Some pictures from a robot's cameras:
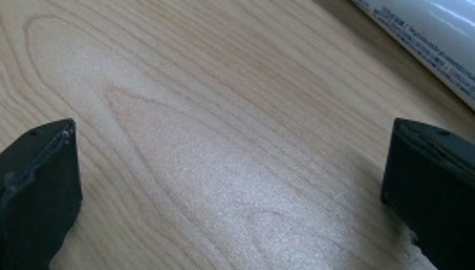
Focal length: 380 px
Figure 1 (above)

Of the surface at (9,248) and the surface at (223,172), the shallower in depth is the surface at (9,248).
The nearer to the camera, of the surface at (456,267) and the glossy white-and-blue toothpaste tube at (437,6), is the surface at (456,267).
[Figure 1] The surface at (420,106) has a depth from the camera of 4.8 inches.
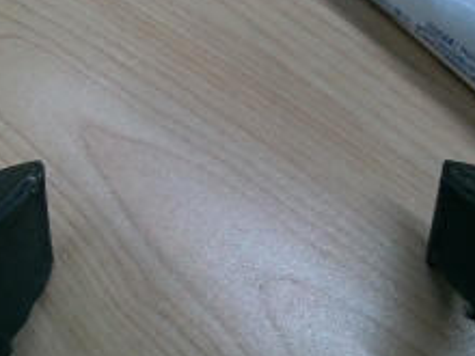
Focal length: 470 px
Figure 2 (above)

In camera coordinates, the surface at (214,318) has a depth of 3.8 inches.
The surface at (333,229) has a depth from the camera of 4.2 inches.
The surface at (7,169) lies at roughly 3.2 inches from the camera.
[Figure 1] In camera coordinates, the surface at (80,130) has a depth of 4.2 inches.
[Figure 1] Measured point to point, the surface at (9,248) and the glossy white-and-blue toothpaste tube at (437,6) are 4.7 inches apart.
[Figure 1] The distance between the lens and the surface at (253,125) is 4.4 inches.
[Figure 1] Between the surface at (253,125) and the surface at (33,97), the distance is 2.7 inches.
